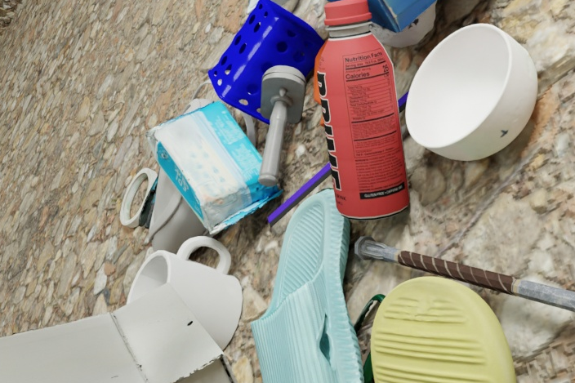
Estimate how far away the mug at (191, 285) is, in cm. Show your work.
Edges: (138, 269), (240, 318)
True size ~ 11.9 cm
Apparent size = sqrt((240 - 138)**2 + (318 - 269)**2) = 113 px
Focal length ~ 750 px
Depth = focal length * true size / apparent size = 750 * 11.9 / 113 = 79.0 cm
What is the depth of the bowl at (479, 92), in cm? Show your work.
Edges: (471, 24), (471, 160)
True size ~ 10.5 cm
Apparent size = 160 - 24 = 136 px
Depth = focal length * true size / apparent size = 750 * 10.5 / 136 = 57.9 cm
